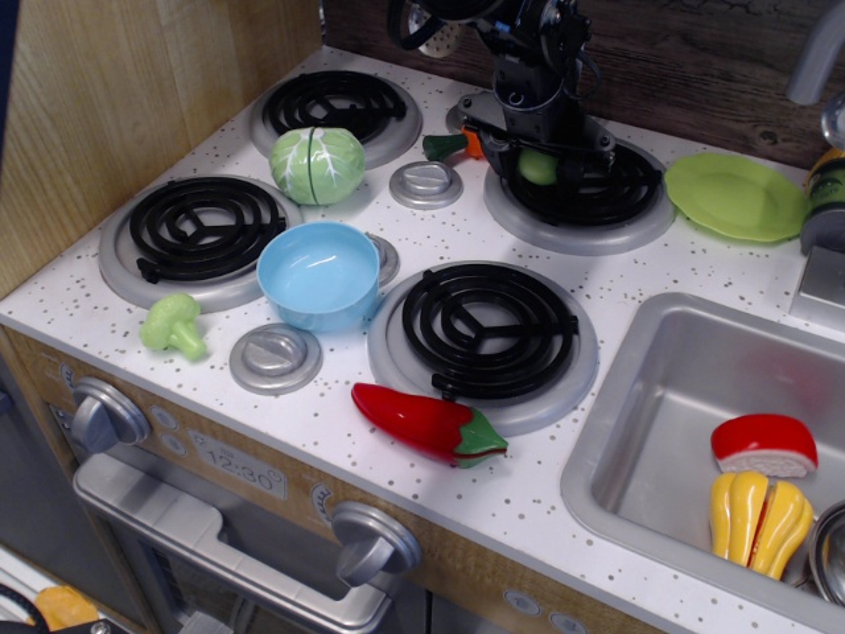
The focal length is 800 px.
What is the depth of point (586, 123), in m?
0.490
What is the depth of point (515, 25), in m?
0.366
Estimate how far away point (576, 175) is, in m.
0.504
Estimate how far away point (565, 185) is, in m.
0.526
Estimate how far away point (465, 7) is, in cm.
32.6
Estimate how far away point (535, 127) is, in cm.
48.0
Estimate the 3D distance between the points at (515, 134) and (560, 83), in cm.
5.4
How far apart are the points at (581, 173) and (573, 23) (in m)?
0.112
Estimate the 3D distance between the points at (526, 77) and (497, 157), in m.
0.103
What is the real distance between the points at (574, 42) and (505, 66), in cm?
3.9
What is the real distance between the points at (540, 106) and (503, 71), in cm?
2.8
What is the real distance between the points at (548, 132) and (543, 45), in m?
0.090
